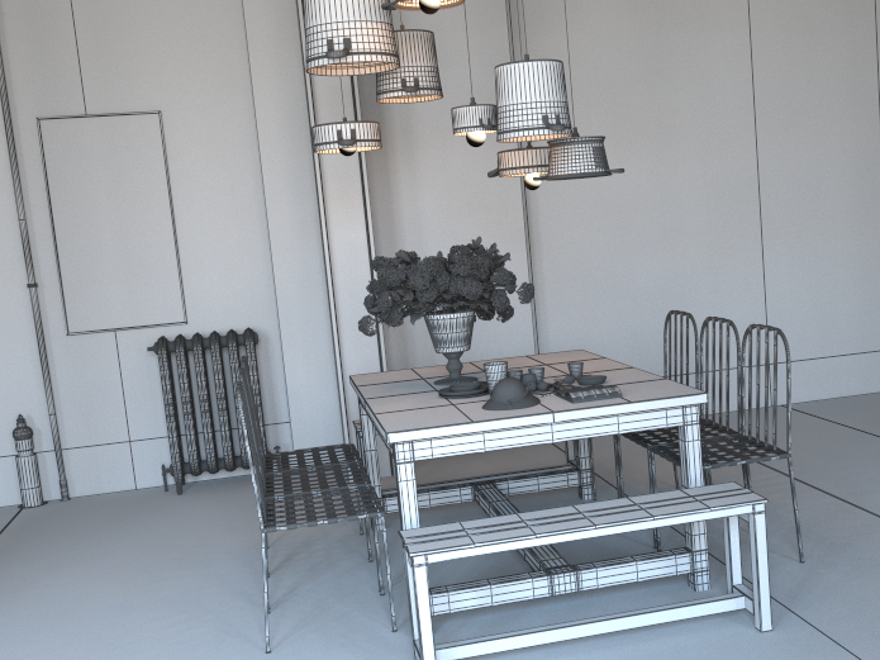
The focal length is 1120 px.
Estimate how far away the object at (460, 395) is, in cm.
476.8
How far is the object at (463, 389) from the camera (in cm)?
476.7
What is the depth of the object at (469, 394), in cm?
476.4
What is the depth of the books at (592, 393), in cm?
445.5
